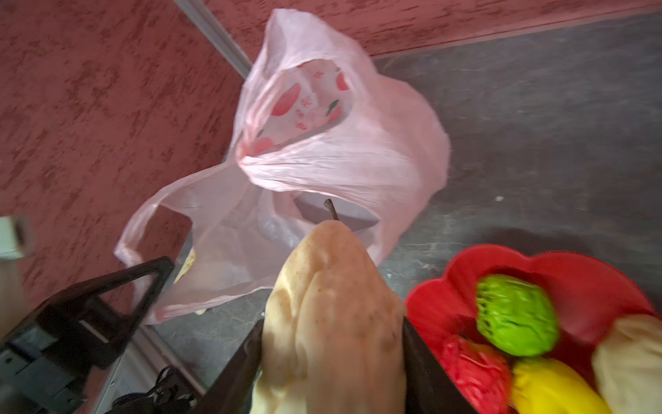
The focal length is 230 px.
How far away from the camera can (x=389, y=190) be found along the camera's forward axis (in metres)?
0.218

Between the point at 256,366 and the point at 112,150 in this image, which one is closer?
the point at 256,366

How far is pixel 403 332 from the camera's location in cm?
8.4

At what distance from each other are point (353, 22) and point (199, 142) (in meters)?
0.500

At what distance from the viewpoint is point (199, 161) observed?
679 millimetres

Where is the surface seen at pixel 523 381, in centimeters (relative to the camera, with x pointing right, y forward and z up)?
(17.9, 21.3, -15.4)

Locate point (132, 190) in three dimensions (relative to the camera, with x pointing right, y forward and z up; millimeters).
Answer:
(-465, 556, 25)

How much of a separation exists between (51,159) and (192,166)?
0.859 feet

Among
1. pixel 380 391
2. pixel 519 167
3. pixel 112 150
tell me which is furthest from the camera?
pixel 112 150

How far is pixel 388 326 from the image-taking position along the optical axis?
0.082 m

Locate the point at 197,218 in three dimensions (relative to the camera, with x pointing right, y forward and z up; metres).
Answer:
(-0.166, 0.297, -0.021)

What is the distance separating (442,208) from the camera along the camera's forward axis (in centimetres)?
35.1

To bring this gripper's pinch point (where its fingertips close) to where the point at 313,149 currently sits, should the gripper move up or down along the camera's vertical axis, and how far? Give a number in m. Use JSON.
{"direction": "up", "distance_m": 0.092}

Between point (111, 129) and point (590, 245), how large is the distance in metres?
0.832

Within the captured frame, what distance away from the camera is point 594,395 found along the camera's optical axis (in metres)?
0.192

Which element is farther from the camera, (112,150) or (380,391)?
(112,150)

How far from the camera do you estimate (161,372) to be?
0.476m

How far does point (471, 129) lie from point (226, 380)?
0.430m

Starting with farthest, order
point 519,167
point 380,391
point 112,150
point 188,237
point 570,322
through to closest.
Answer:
point 188,237 → point 112,150 → point 519,167 → point 570,322 → point 380,391

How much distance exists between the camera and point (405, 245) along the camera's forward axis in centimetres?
35.7

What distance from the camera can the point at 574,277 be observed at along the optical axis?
9.26 inches

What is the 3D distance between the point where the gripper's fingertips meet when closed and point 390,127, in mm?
160

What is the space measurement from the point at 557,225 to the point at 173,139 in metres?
0.781

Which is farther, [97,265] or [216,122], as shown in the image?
[216,122]

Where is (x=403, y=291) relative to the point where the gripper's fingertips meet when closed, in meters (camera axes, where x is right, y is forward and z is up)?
(0.111, 0.242, -0.071)

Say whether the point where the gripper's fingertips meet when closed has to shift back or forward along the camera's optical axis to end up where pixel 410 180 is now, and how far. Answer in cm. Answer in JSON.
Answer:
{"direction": "forward", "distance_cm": 12.4}

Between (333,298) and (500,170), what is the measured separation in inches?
14.09
